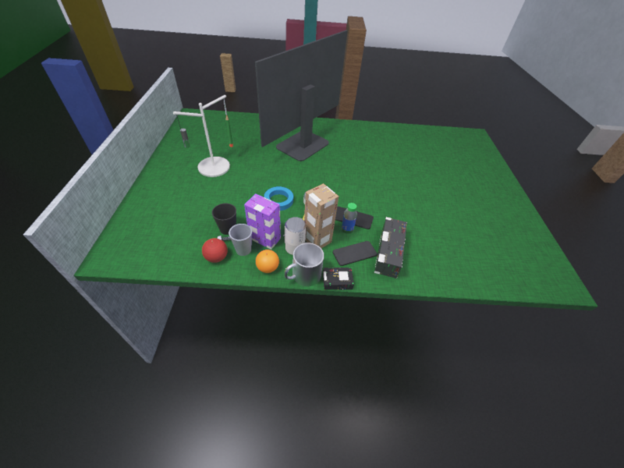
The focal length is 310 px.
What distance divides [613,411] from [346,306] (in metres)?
1.324

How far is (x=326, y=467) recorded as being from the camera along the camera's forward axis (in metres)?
1.260

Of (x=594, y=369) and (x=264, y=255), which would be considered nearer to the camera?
(x=264, y=255)

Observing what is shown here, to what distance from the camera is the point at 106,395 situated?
4.549 ft

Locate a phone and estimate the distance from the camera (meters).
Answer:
(354, 253), 1.058 meters

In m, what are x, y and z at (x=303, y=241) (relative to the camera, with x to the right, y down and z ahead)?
(-0.029, 0.024, 1.009)

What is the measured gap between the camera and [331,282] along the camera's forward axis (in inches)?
37.37

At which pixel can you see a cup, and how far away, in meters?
(241,233), 1.029 meters

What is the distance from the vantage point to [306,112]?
132.8 cm

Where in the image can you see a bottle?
(349, 218)

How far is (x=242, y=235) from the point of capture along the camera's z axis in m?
1.034

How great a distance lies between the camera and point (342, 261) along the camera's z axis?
40.59 inches

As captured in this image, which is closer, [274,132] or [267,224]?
[267,224]

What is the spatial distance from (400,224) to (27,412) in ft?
5.689

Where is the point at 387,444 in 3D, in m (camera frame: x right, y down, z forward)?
(0.320, 0.894, 1.325)

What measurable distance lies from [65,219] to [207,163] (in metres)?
0.567

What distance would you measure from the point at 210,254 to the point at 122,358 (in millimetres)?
964

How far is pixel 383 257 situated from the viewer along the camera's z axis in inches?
38.55

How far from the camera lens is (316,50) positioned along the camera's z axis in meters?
1.213

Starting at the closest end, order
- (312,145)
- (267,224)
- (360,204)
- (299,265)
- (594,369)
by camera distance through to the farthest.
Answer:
(299,265)
(267,224)
(360,204)
(312,145)
(594,369)

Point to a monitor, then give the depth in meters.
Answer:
[299,93], 1.268 meters
